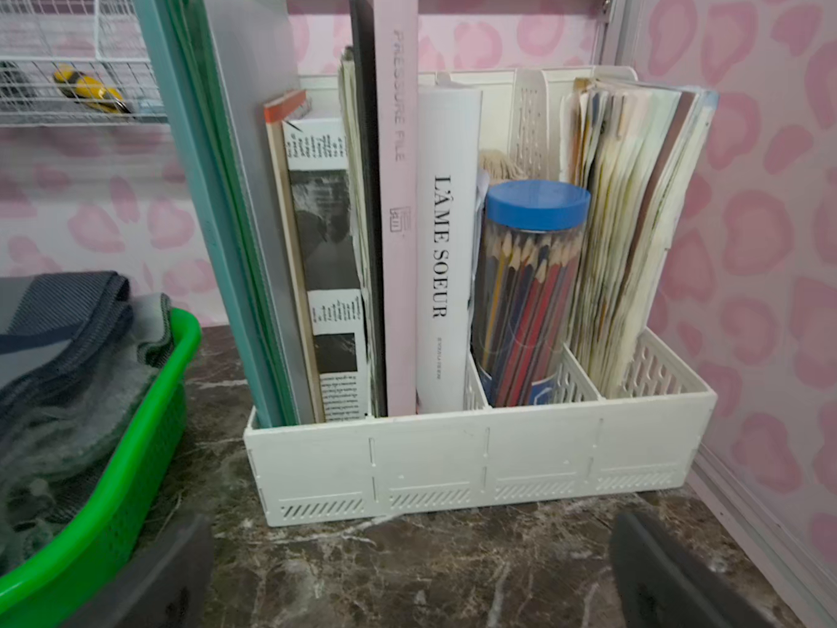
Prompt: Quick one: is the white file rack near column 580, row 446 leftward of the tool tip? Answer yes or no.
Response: No.

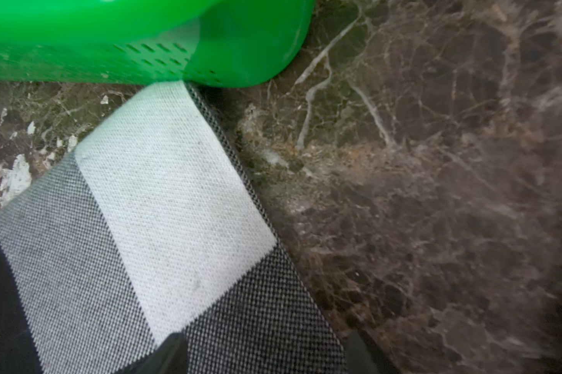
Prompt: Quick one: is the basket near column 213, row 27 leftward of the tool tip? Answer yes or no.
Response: Yes.

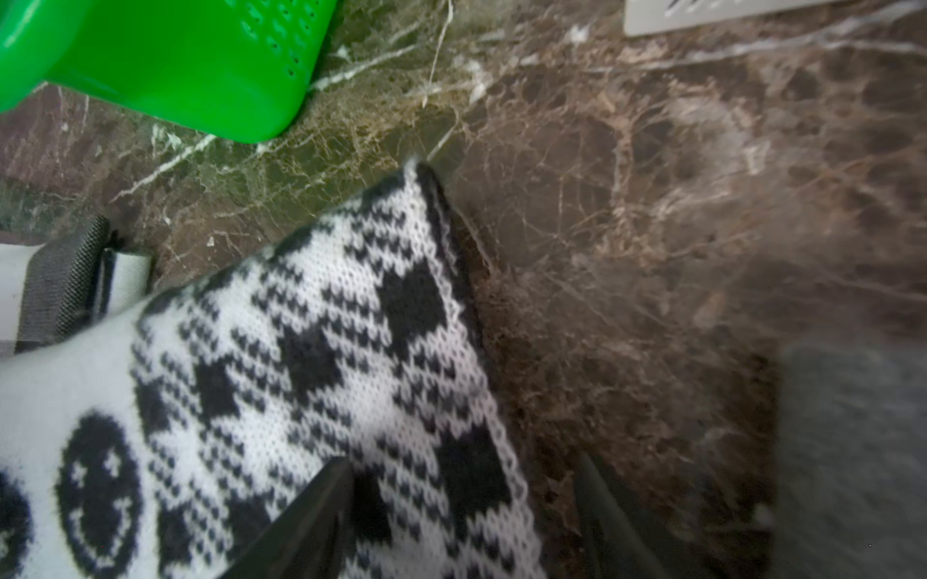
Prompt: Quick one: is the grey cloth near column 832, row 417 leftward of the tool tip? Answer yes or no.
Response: No.

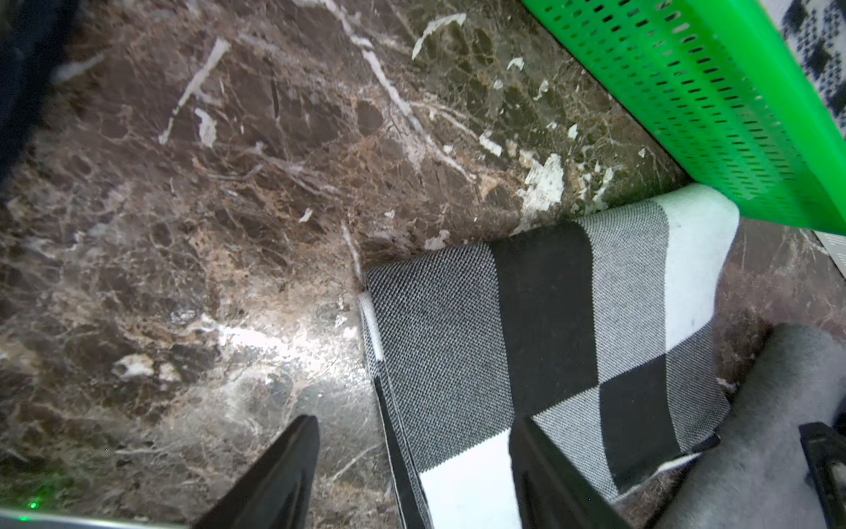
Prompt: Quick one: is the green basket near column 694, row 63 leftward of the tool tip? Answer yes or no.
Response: No.

